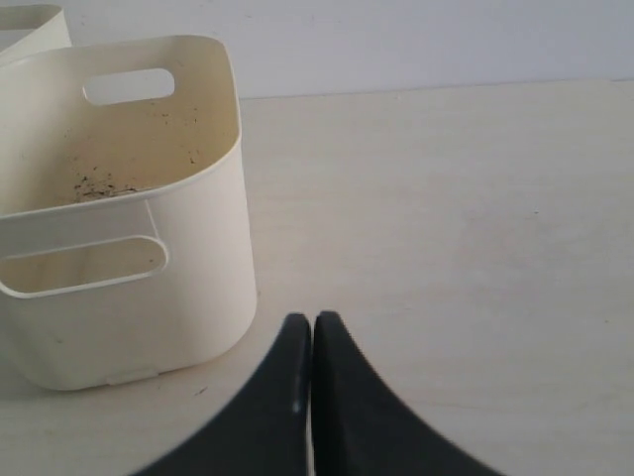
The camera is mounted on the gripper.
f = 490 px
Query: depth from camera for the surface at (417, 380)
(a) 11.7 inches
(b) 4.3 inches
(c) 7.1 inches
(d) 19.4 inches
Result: a
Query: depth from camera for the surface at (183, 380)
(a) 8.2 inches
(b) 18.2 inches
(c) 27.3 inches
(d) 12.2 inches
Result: d
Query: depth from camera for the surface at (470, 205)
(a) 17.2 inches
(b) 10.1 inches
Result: a
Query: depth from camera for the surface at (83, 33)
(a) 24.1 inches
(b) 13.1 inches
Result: a
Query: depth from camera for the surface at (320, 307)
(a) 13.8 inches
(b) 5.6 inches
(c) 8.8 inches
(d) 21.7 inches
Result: a
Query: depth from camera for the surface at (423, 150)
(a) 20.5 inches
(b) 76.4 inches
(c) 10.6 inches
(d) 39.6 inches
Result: a
